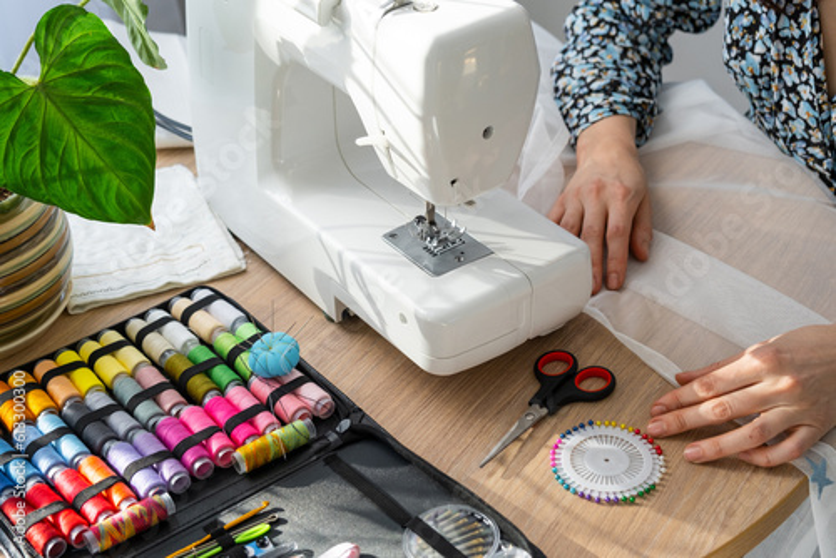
the pink thread spool at <214, 441> width, estimated: 1.5 cm
the green thread spool at <273, 446> span across: 1.7 cm
Euclidean distance the pink thread spool at <214, 441> to the green thread spool at <273, 446>: 4.0 cm
